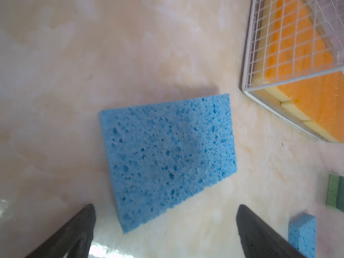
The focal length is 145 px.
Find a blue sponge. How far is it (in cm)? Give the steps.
Pixel: (166, 157)
Opposite edges: (163, 103), (177, 204)
Apparent span = √((177 − 163)² + (204 − 103)²) = 102 px
Real span ≈ 7.5 cm
Distance = focal length × real span ÷ apparent span = 145 × 7.5 ÷ 102 = 10.7 cm
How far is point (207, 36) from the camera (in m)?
0.15
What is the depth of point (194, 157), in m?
0.12
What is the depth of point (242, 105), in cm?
18.0
